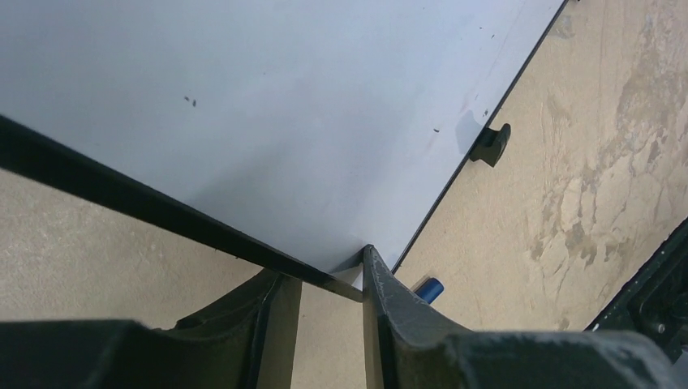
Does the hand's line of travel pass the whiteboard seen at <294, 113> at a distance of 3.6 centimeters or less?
No.
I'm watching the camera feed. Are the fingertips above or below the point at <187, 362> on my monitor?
Above.
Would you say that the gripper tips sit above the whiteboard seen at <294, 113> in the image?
No.
